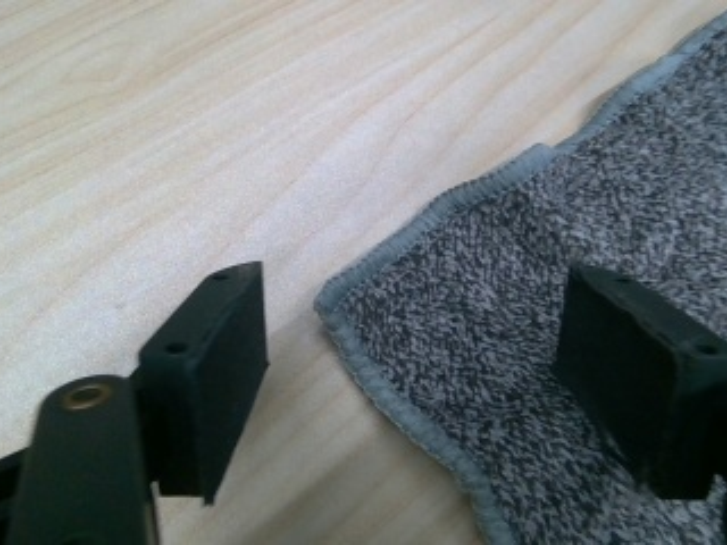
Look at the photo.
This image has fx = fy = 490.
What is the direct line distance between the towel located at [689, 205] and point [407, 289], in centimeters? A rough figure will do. Roughly 8 cm
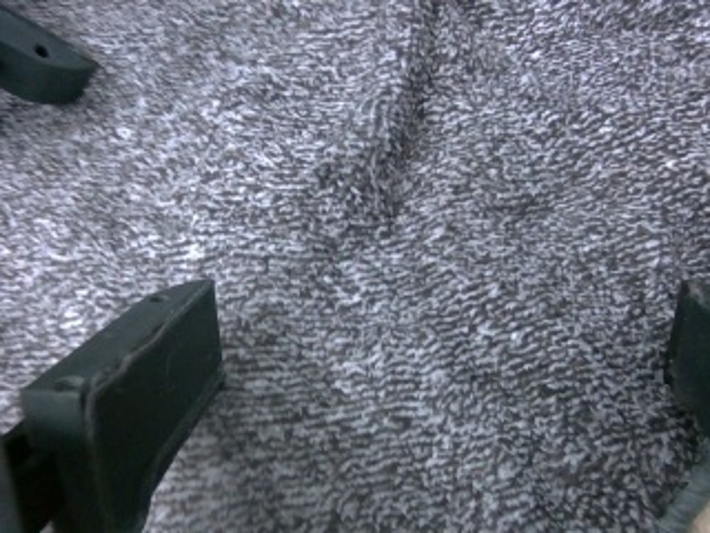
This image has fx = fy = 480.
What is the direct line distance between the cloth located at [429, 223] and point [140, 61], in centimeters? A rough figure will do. Roughly 10 cm
